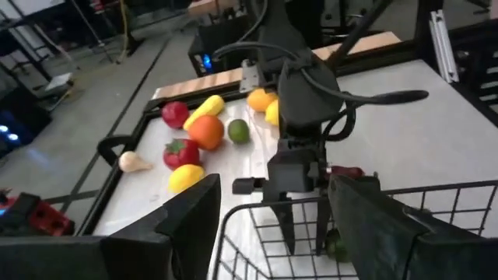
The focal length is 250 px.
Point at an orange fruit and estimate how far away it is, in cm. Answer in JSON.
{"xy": [206, 129], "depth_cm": 52.1}
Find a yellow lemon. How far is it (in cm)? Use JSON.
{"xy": [187, 175], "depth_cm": 45.6}
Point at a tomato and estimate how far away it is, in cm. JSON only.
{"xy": [180, 155], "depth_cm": 48.3}
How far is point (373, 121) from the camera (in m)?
0.491
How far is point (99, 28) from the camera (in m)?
4.333
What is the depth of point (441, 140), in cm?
41.7
